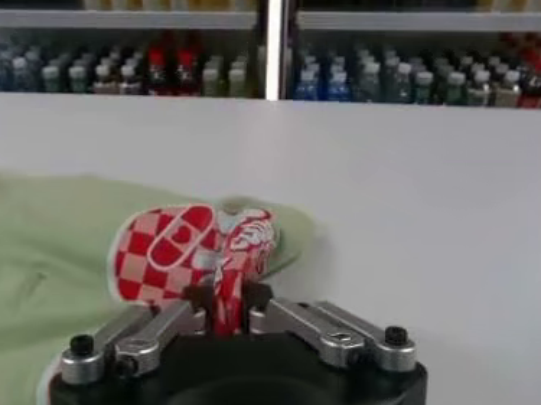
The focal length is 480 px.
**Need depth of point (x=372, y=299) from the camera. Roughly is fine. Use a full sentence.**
Along the camera's viewing axis, point (x=372, y=299) is 24 centimeters out.

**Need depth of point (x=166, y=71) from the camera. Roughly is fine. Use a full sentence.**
Along the camera's viewing axis, point (x=166, y=71) is 127 centimeters out.

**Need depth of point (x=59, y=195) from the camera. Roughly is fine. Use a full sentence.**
Along the camera's viewing axis, point (x=59, y=195) is 27 centimeters out.

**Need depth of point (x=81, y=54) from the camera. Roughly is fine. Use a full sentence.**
Along the camera's viewing axis, point (x=81, y=54) is 140 centimeters out.

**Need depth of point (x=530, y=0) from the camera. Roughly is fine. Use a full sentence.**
Along the camera's viewing axis, point (x=530, y=0) is 117 centimeters out.

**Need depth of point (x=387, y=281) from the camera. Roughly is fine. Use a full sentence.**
Along the camera's viewing axis, point (x=387, y=281) is 25 centimeters out.

